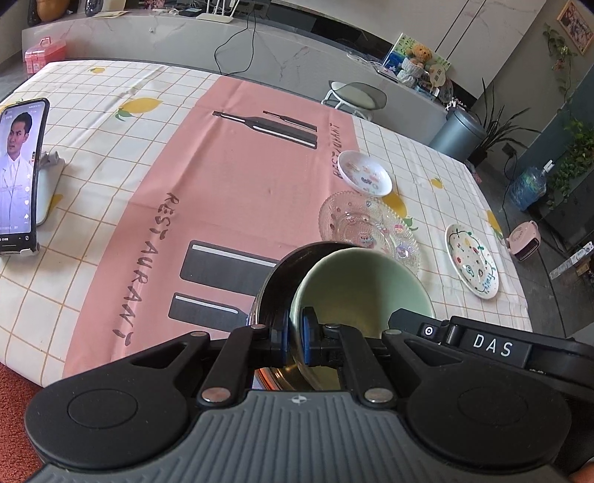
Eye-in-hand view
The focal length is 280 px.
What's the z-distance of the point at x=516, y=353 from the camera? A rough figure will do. 9 centimeters
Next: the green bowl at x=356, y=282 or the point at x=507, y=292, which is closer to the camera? the green bowl at x=356, y=282
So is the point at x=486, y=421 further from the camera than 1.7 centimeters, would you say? yes
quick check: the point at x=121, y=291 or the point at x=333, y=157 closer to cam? the point at x=121, y=291
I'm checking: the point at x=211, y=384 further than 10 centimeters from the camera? no
